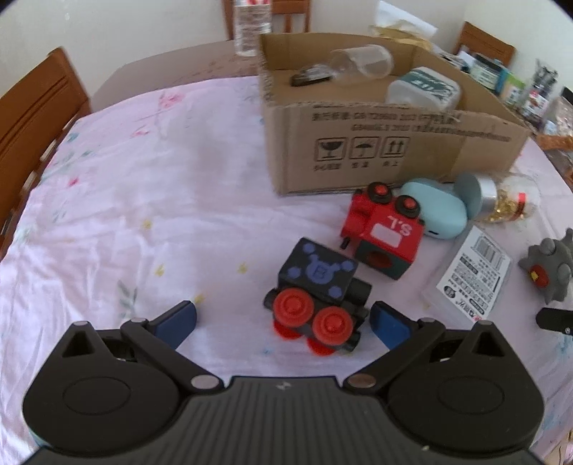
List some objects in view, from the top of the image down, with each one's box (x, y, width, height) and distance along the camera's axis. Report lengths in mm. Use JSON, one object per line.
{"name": "clear jar", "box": [233, 0, 39, 57], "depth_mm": 338}
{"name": "cardboard box", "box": [259, 33, 271, 161], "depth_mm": 155}
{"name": "clear plastic cup", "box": [329, 44, 65, 41], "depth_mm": 260}
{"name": "white plastic container", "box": [385, 67, 76, 44], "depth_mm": 206}
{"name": "light blue plastic case", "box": [400, 178, 68, 61], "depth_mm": 166}
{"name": "red toy car", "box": [341, 182, 83, 98], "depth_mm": 149}
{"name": "clear package with label", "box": [422, 225, 90, 104], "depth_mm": 143}

